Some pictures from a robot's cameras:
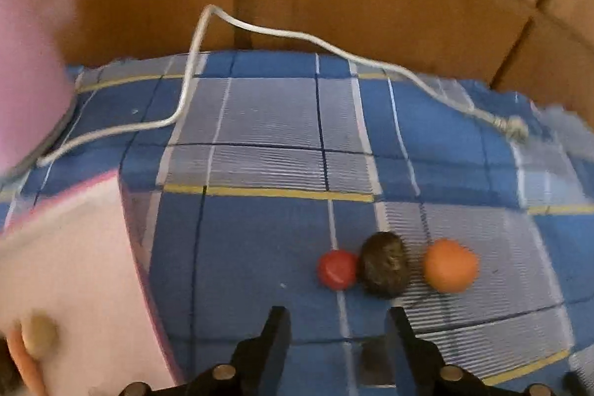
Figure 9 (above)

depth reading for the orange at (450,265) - 0.192 m
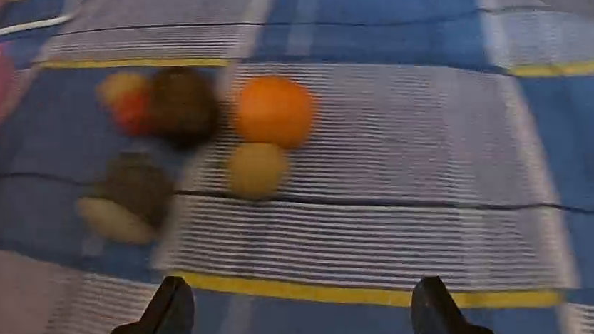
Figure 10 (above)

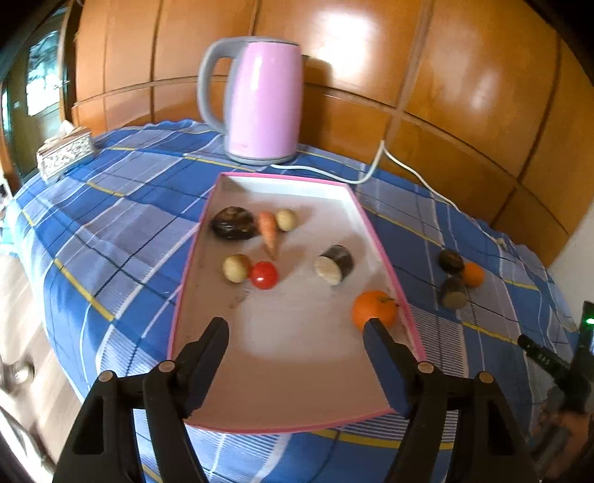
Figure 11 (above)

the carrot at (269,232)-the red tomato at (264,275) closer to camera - the red tomato
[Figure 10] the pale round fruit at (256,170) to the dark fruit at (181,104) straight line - 0.057 m
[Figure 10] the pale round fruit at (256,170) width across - 0.027 m
